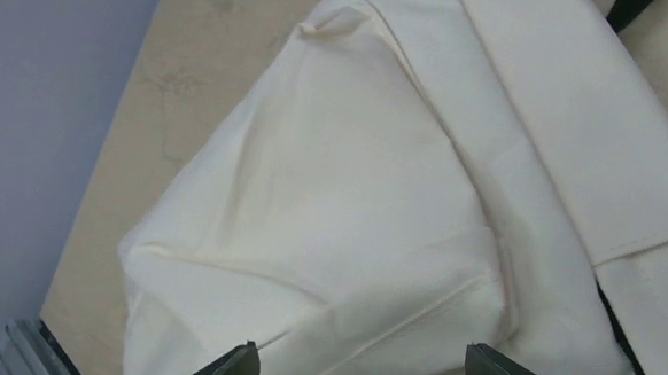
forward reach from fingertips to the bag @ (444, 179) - 72 mm
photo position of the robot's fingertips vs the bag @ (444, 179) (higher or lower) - lower
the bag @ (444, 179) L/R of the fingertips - right
